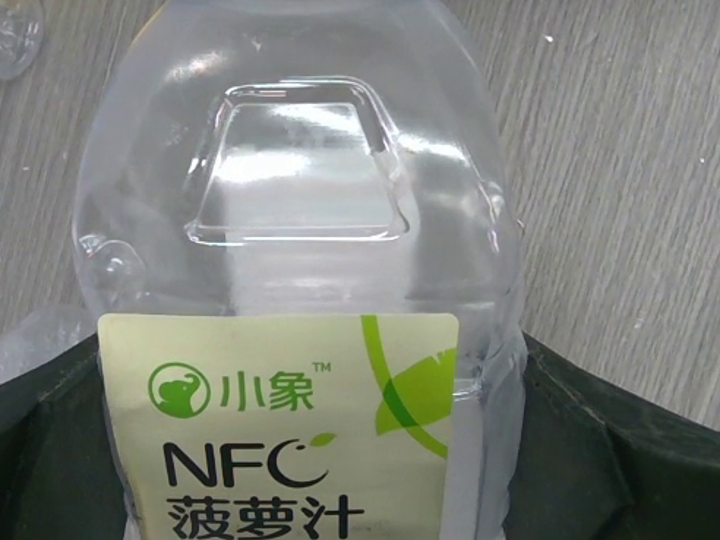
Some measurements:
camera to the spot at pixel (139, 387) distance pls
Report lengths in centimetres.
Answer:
Somewhere near 8.9 centimeters.
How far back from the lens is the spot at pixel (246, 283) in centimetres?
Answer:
About 8.5 centimeters from the camera.
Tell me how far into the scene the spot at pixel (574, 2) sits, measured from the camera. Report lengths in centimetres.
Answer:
Around 26.4 centimeters.
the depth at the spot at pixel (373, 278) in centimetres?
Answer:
8.6 centimeters.
